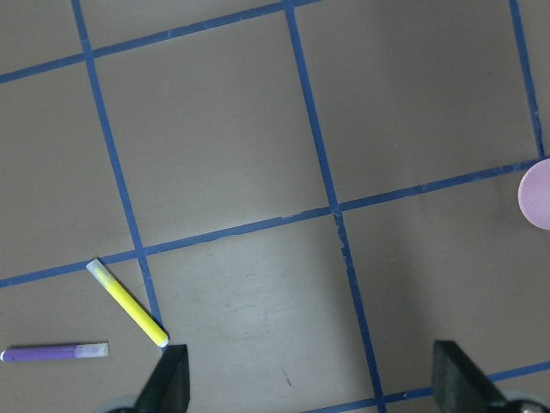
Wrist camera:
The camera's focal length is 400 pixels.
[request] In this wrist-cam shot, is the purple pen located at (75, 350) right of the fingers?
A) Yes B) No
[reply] B
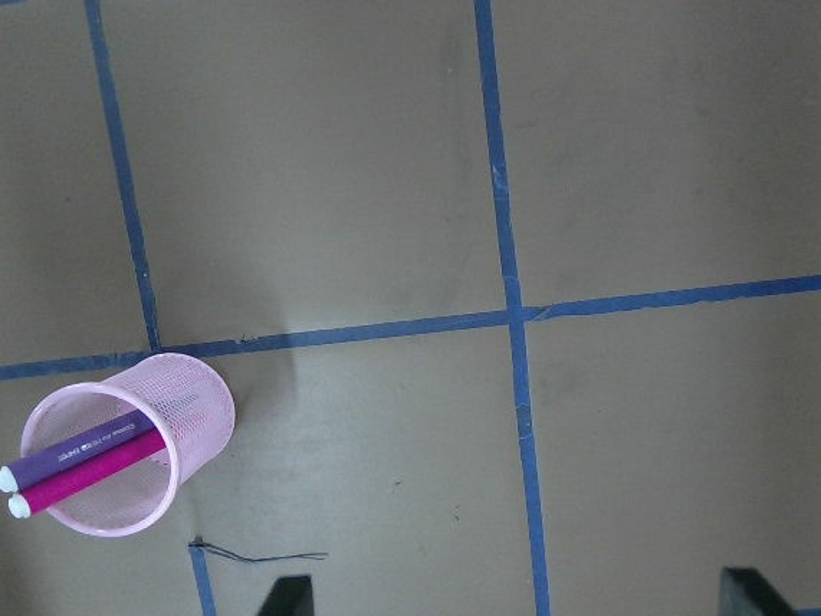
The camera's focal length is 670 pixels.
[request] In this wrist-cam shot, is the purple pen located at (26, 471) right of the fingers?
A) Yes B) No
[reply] B
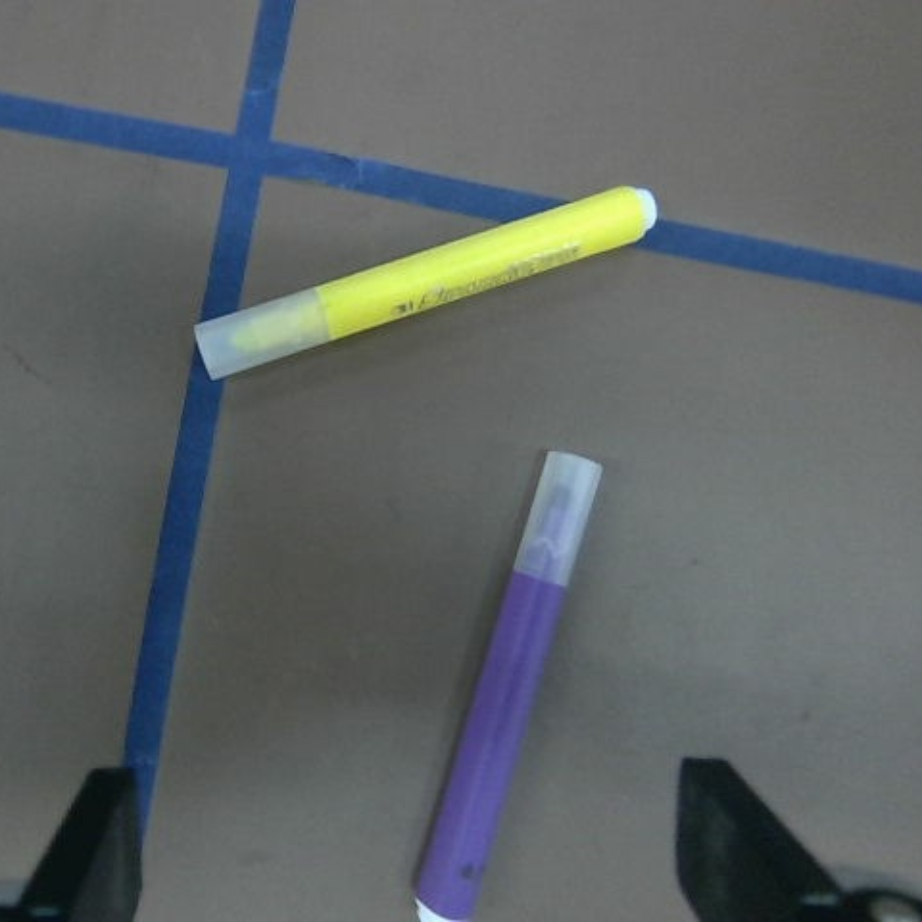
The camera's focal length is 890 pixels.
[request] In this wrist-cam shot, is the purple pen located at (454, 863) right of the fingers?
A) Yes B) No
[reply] A
